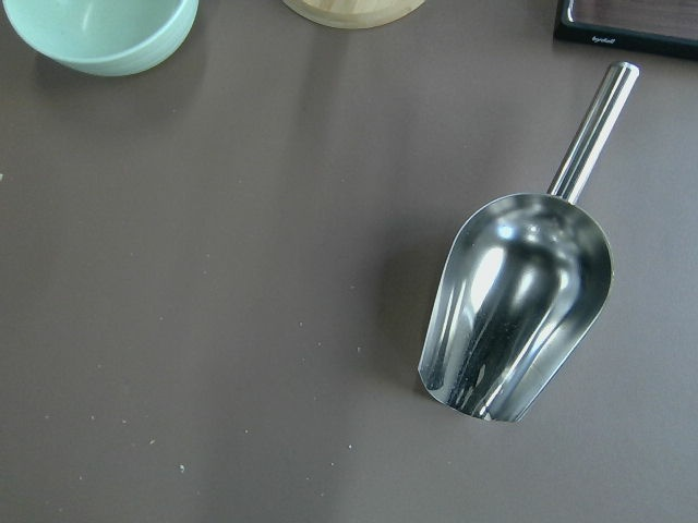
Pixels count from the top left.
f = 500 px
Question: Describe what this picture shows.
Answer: A shiny metal scoop lies on a dark, speckled surface, with a pale green bowl, a round light wooden item and a black-edged object partly visible along the top.

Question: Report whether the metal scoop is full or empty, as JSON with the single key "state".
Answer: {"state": "empty"}

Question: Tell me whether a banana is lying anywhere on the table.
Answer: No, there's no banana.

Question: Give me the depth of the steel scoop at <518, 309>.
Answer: 32.4 centimetres.

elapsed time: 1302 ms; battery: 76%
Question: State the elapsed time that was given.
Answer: The elapsed time is 1302 ms.

